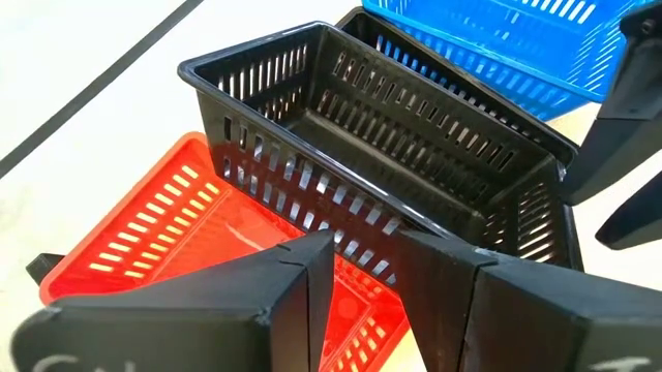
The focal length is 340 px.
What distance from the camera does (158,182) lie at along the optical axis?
0.194m

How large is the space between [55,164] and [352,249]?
41.0cm

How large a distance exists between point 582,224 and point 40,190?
59.7 centimetres

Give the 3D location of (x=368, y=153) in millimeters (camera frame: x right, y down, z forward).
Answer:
(23, -24, 222)

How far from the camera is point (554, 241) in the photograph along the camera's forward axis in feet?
0.477

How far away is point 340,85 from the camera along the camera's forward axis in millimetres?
215

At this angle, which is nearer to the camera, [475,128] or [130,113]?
[475,128]

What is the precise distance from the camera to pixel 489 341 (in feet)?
0.183

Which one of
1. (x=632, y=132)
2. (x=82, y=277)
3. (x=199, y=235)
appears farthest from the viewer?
(x=199, y=235)

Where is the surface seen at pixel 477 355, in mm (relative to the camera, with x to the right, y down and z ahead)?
(26, 30, 60)

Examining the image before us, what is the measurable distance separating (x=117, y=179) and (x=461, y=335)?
1.331 ft

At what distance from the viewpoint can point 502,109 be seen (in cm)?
19.4

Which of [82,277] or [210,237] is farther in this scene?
[210,237]

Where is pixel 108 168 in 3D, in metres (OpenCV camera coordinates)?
(-0.256, -0.023, 0.376)

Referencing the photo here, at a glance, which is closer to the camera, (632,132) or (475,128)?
(632,132)

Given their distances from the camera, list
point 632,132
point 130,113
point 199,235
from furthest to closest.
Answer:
point 130,113
point 199,235
point 632,132

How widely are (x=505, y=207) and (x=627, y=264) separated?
0.254 metres

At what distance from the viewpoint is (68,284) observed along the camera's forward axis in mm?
173

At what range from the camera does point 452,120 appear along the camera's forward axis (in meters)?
0.197

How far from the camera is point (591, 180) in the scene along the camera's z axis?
128mm

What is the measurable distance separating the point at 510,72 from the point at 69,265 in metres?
0.268

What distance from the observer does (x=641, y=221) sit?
12.7cm

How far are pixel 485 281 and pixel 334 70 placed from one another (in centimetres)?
18.1
